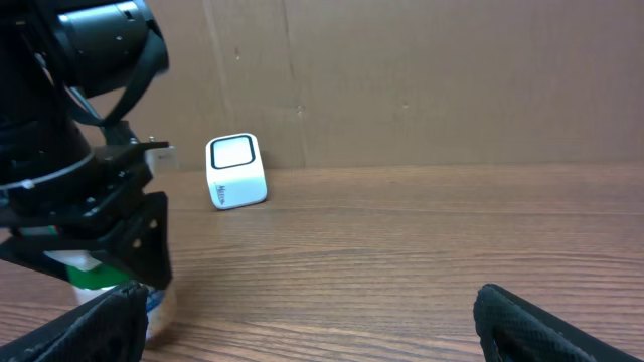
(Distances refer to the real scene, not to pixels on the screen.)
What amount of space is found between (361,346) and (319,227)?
0.194 meters

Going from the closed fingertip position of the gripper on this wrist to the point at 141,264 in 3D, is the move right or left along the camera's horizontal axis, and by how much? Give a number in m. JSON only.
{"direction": "left", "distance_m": 0.133}

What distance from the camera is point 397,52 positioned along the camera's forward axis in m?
0.539

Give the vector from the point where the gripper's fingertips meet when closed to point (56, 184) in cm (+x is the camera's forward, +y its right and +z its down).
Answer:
(10.8, -16.5, -3.2)

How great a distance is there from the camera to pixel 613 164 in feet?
1.769

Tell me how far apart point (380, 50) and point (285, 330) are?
17.66 inches

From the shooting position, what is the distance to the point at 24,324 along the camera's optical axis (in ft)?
1.146

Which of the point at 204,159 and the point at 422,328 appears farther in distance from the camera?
the point at 204,159

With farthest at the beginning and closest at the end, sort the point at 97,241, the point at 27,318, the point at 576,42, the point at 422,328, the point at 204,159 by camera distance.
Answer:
the point at 204,159 → the point at 576,42 → the point at 27,318 → the point at 422,328 → the point at 97,241

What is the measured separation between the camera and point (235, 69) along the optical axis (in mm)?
605

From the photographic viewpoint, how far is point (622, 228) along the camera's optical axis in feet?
1.279

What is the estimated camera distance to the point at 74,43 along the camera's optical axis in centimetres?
19.0

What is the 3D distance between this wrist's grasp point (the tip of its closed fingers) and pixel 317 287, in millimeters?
274

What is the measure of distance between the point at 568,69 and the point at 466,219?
0.978ft

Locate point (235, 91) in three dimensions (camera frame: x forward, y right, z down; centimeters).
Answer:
(62.4, -15.9, -17.0)

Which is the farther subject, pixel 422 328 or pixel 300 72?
pixel 300 72

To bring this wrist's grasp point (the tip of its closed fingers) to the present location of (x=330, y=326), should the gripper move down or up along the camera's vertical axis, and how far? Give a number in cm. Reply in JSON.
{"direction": "down", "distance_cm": 10.4}

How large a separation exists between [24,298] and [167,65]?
36.8 centimetres

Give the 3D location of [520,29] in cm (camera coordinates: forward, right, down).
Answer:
(49.0, 30.6, -22.8)

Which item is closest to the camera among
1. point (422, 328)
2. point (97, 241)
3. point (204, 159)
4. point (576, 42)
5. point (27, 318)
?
point (97, 241)

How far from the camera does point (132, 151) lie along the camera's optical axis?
0.877ft

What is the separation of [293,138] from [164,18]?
31.8 centimetres

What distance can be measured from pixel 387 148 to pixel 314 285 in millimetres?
338

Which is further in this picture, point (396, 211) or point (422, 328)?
point (396, 211)

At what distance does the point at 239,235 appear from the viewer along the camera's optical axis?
0.461 meters

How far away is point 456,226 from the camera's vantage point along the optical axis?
42.9cm

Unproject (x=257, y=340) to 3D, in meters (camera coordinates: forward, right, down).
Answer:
(0.302, -0.058, 0.150)
